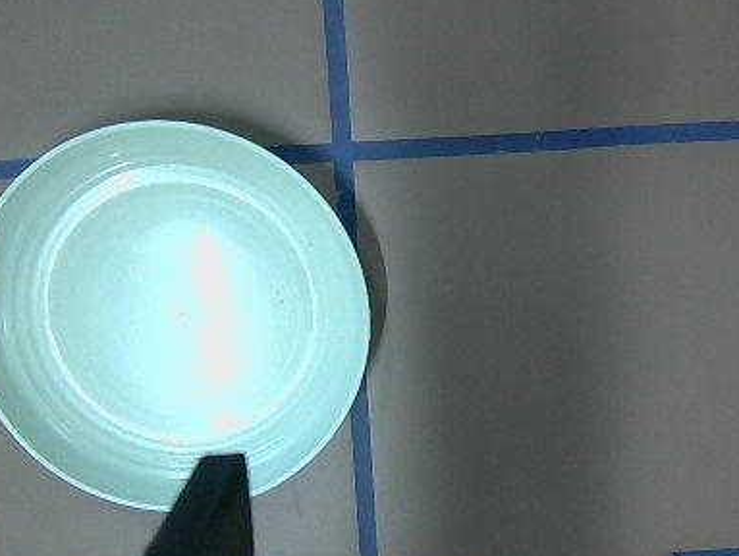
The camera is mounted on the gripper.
distance from pixel (392, 491) to pixel (496, 273) (m) = 0.13
pixel (496, 273) depth from viewpoint (m) = 0.47
pixel (261, 481) z-depth (m) = 0.47
depth of pixel (392, 491) (m) = 0.49
pixel (350, 290) → pixel (458, 141) length (m) = 0.09
range to pixel (633, 470) (m) = 0.48
estimated depth of pixel (458, 141) (m) = 0.45
